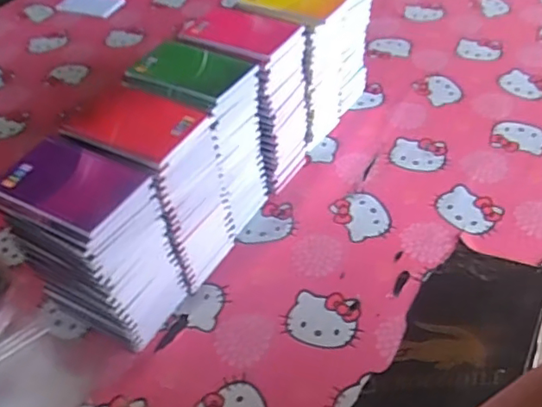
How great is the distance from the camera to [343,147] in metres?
0.871

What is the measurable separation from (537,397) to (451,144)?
50.9 centimetres

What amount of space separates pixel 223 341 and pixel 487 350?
289 millimetres

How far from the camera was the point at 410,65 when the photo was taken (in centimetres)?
104.5

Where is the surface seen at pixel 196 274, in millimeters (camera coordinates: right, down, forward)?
(-89, 85, 676)

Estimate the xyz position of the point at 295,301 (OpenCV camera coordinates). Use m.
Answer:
(0.029, 0.116, 0.672)

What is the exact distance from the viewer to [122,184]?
1.686 ft

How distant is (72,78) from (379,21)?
618 mm

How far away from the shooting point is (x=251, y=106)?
0.671m

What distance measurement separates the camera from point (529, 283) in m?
0.676

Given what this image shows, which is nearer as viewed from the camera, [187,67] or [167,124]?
[167,124]

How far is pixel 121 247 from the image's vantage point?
52.9 cm

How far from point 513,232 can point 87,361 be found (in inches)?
21.49

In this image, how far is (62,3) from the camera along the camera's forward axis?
1.298 metres

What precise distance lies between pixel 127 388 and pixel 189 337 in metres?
0.085

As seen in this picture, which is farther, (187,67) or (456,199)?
(456,199)

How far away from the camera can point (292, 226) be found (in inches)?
29.82

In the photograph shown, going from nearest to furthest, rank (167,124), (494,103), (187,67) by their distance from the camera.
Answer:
(167,124) < (187,67) < (494,103)

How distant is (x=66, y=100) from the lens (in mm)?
1034

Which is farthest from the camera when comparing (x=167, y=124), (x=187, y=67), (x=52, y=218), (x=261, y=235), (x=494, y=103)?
(x=494, y=103)

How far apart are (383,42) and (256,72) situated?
0.541 m

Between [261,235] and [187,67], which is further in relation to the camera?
[261,235]

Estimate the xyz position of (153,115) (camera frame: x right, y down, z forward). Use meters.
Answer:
(-0.120, -0.089, 0.578)
